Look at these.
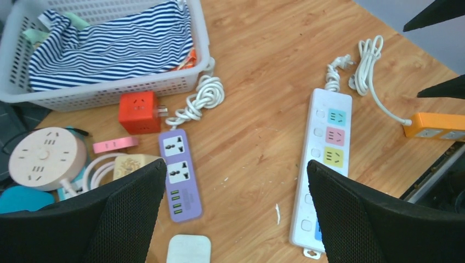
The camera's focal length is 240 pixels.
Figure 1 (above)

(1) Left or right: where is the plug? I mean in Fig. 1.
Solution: left
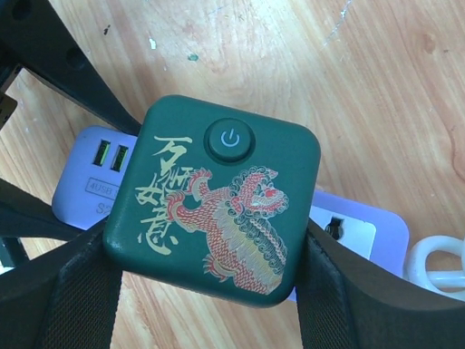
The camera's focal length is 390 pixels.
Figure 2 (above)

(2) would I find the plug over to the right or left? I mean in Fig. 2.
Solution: left
